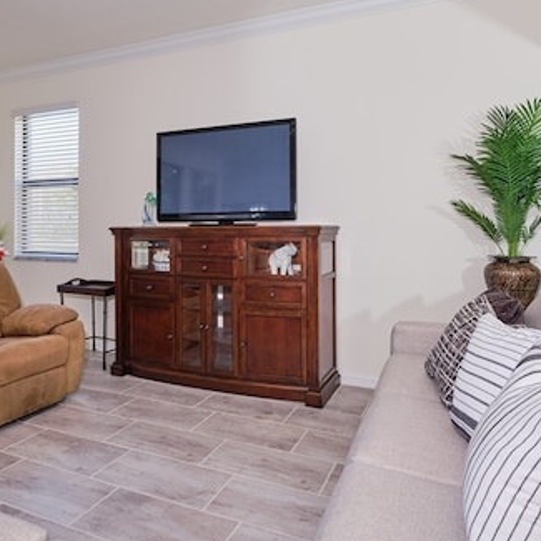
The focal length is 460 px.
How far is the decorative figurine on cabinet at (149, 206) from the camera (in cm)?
390.6
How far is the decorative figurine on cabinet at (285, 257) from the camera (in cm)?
303.1
